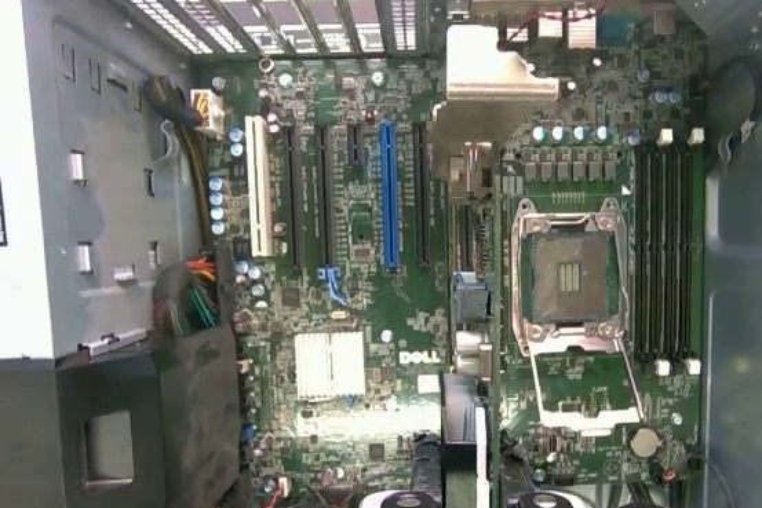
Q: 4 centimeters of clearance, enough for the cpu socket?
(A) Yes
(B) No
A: (B) No
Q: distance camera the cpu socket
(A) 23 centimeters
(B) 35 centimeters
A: (B) 35 centimeters
